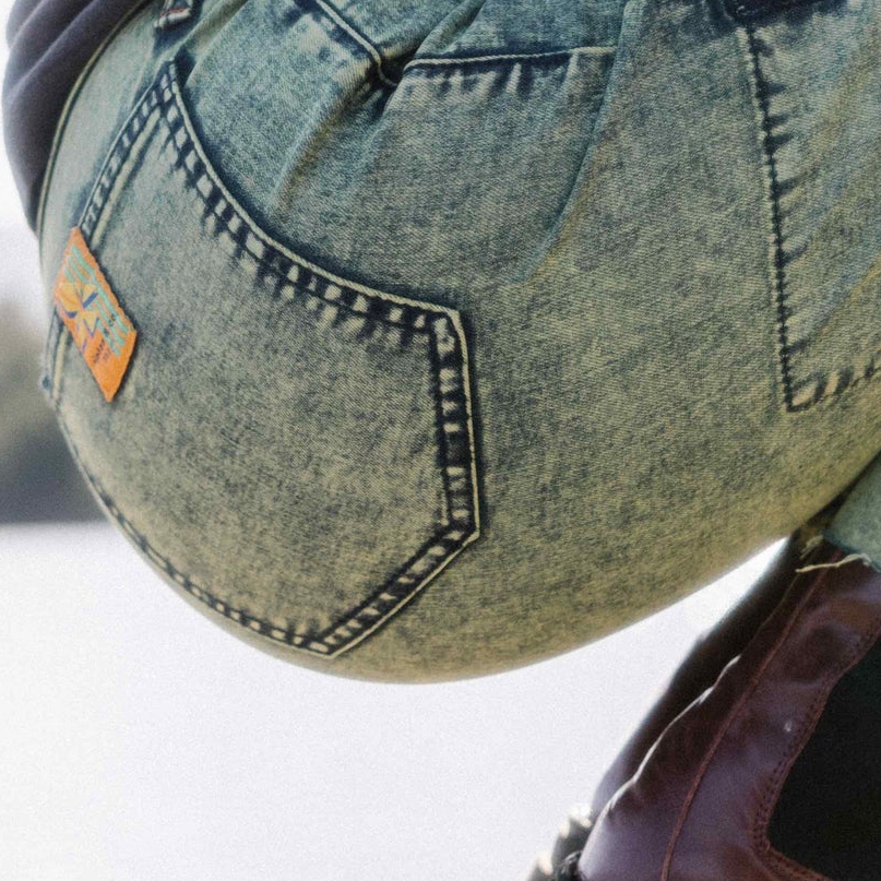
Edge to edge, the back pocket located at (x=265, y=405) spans 17 centimetres.
